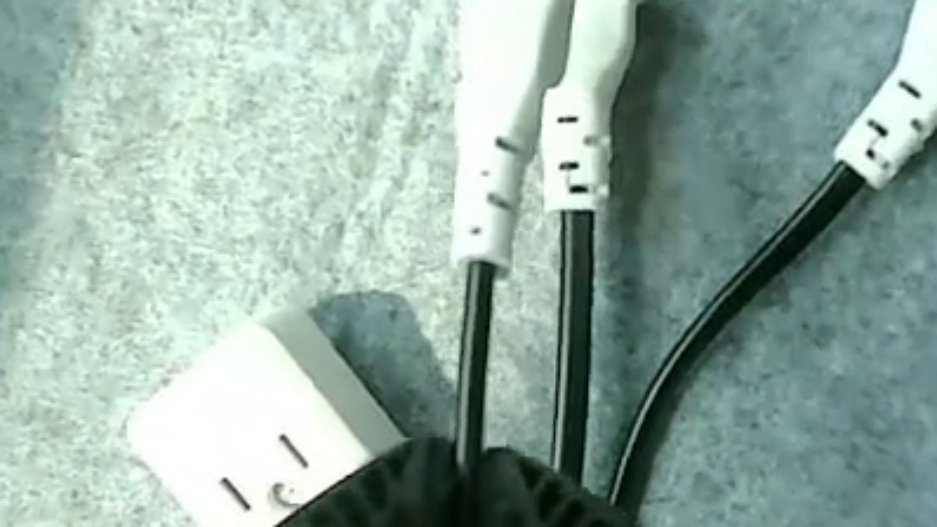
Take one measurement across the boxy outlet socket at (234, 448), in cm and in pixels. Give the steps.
Actual size ≈ 3.4 cm
Edges: (174, 495), (345, 362)
Apparent size = sqrt((345 - 174)^2 + (495 - 362)^2) = 217 px
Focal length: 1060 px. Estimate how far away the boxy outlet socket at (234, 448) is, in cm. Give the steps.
Depth = focal length * actual size / apparent size = 1060 * 3.4 / 217 = 16.6 cm
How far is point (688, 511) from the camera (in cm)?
18.1
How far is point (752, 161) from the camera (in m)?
0.176
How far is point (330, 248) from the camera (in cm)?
19.2
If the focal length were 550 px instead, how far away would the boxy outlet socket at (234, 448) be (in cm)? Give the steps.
Depth = focal length * actual size / apparent size = 550 * 3.4 / 217 = 8.6 cm
